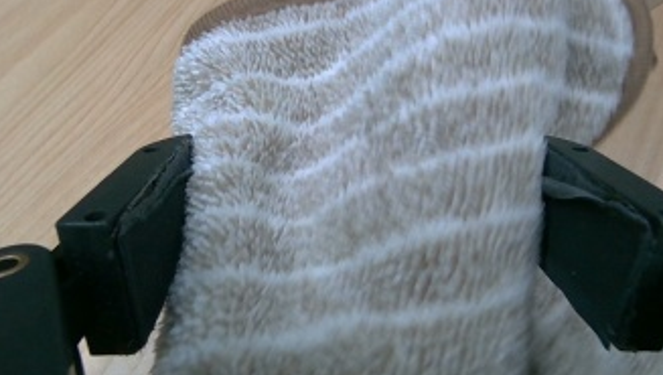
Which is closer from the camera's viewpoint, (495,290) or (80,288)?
(80,288)

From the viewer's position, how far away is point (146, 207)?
0.251 feet

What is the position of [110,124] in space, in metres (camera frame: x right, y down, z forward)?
(-0.097, -0.028, 0.192)

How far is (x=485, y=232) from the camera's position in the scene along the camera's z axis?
3.61 inches

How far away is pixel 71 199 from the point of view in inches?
6.91

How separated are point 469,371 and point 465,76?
0.061m

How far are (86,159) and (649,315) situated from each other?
19.4cm

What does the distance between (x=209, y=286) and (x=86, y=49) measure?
0.182m

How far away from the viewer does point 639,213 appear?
0.234 ft

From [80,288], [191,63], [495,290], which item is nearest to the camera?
[80,288]

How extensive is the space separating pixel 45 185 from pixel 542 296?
185 mm

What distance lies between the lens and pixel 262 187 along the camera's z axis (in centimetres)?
10.0

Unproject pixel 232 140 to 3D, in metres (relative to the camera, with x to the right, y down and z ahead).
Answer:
(-0.023, -0.011, 0.102)

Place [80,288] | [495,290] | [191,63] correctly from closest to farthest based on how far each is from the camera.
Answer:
1. [80,288]
2. [495,290]
3. [191,63]

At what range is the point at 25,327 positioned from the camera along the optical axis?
5.5 cm

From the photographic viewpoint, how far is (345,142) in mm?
101

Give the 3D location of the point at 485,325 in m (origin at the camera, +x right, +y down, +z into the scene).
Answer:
(0.031, 0.028, 0.090)

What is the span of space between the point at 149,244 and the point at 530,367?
0.263 feet

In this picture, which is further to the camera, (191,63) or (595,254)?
(191,63)

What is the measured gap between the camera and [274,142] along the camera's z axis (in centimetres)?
10.4

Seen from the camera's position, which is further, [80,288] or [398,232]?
[398,232]

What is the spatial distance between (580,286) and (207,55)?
0.323 feet

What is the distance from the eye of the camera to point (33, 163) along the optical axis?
18.6 centimetres
